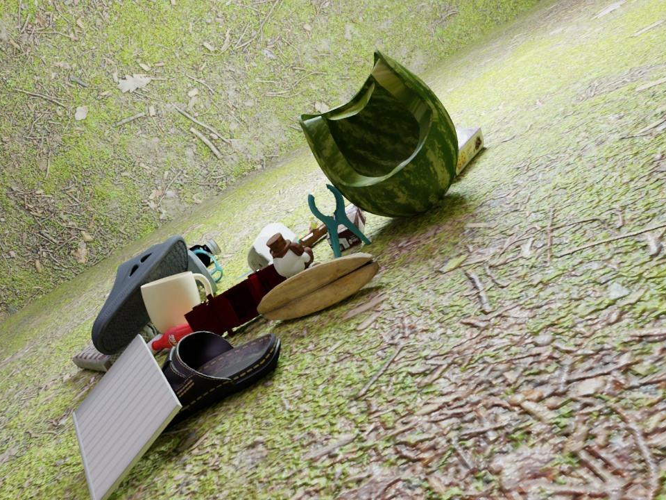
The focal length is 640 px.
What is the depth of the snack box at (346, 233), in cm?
112.9
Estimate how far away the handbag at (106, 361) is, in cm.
125.3
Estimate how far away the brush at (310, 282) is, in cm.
87.9
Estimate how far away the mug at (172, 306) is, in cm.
113.5
